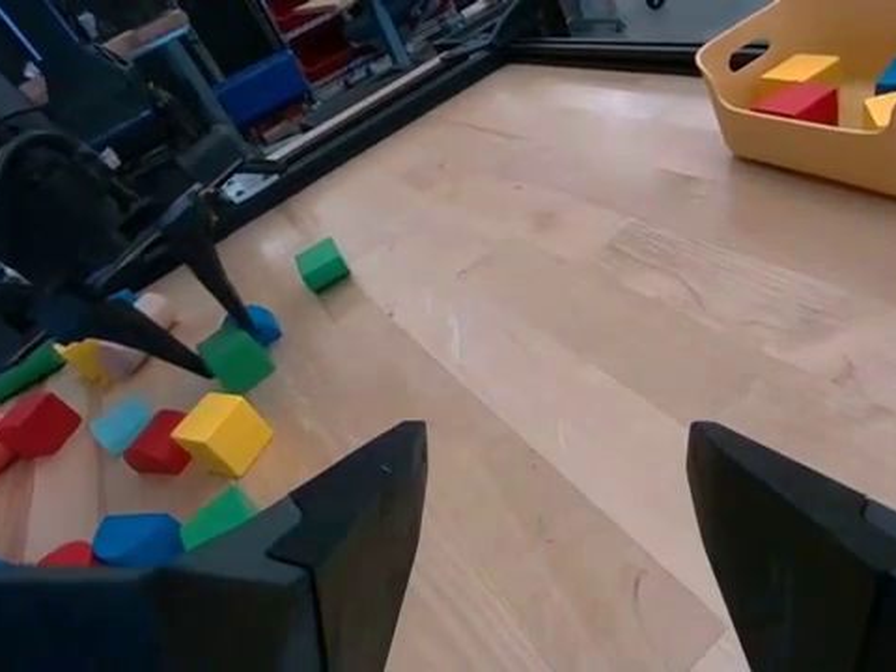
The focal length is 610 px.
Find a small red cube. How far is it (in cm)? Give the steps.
Location: (154, 456)
Edge pixels: (156, 413), (156, 473)
Size in the image = 473 - 413 = 60 px
Physical size: about 3.3 cm
Depth = focal length * physical size / size in the image = 610 * 3.3 / 60 = 33.5 cm
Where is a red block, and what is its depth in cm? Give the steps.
Location: (34, 430)
Edge pixels: (13, 405), (61, 447)
Size in the image = sqrt((61 - 13)^2 + (447 - 405)^2) = 64 px
Physical size: about 4.0 cm
Depth = focal length * physical size / size in the image = 610 * 4.0 / 64 = 38.1 cm
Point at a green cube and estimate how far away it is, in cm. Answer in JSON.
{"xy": [232, 504], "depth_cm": 25.9}
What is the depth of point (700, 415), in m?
0.233
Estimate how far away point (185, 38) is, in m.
2.439
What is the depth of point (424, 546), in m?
0.236
